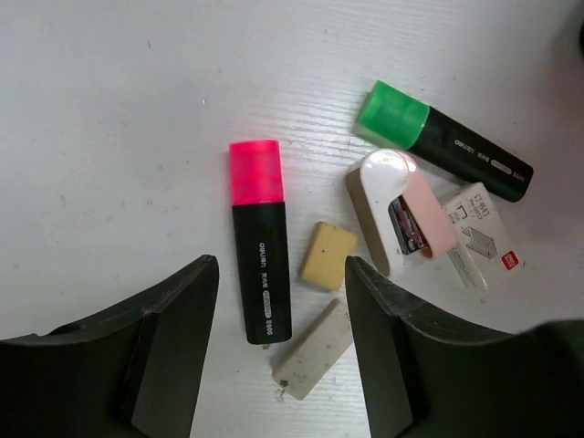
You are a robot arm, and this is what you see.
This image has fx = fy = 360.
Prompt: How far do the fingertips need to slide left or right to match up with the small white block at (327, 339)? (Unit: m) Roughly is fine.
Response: Looks like 0.02 m to the right.

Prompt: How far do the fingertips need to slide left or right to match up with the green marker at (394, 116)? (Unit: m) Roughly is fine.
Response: Looks like 0.06 m to the right.

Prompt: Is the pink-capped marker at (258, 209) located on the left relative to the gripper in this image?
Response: Yes.

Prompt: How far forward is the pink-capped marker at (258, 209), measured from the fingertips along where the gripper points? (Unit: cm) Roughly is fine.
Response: About 4 cm, forward only.

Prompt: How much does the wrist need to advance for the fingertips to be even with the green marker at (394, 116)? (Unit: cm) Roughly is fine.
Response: 8 cm.

